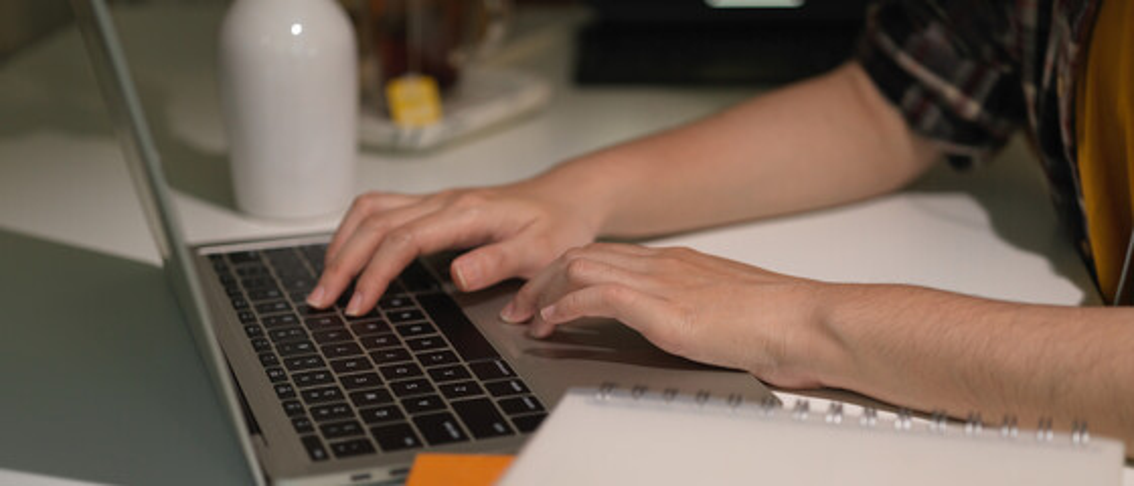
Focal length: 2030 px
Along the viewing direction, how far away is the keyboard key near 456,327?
108.3 centimetres
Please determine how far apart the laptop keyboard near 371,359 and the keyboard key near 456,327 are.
6.3 centimetres
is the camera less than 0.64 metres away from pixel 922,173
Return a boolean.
False
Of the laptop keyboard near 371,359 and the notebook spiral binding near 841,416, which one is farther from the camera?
The laptop keyboard
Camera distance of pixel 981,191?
136.3 centimetres
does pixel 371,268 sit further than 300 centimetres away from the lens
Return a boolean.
False
